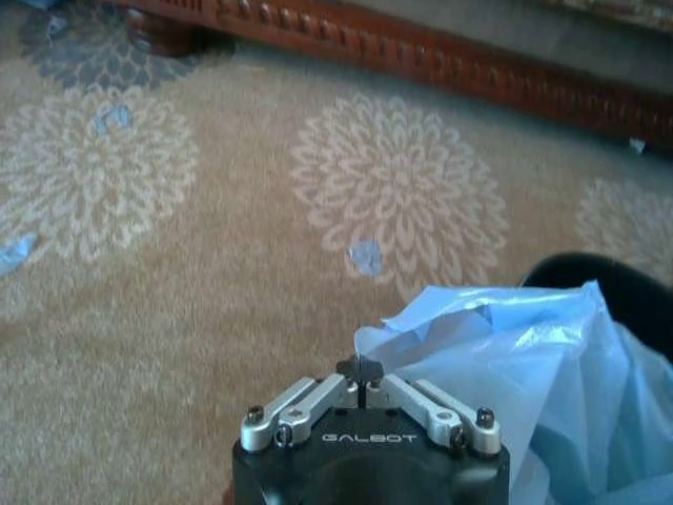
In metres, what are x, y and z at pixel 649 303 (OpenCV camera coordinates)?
(0.257, 0.030, 0.284)

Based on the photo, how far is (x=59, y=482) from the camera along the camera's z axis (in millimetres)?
343

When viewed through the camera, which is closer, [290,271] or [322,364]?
[322,364]

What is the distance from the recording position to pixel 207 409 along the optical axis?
0.413 meters

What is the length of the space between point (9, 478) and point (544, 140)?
1075mm

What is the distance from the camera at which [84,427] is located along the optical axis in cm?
37.3

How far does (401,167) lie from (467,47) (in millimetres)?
224

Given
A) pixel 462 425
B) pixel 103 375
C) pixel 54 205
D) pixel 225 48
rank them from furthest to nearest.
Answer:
pixel 225 48 > pixel 54 205 > pixel 103 375 > pixel 462 425

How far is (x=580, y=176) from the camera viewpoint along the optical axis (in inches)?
32.61

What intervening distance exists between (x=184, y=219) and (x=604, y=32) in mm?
829

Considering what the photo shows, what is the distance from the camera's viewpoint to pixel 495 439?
0.116 meters

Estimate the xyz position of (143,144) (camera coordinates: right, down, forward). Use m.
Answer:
(-0.351, -0.148, 0.603)

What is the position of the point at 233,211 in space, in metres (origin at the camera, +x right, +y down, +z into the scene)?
(-0.179, -0.055, 0.569)

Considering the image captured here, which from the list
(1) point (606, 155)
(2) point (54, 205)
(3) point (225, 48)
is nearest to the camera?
(2) point (54, 205)

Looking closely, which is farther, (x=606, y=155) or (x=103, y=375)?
(x=606, y=155)

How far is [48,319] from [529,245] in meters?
0.778

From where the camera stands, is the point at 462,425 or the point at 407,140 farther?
the point at 407,140

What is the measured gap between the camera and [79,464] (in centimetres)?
35.5

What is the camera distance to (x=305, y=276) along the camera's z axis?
53.5 centimetres

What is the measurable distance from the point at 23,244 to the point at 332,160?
1.595 ft

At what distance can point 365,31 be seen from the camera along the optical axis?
677 millimetres

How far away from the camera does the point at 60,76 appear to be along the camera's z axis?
646mm

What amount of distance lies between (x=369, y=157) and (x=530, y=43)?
1.203 feet
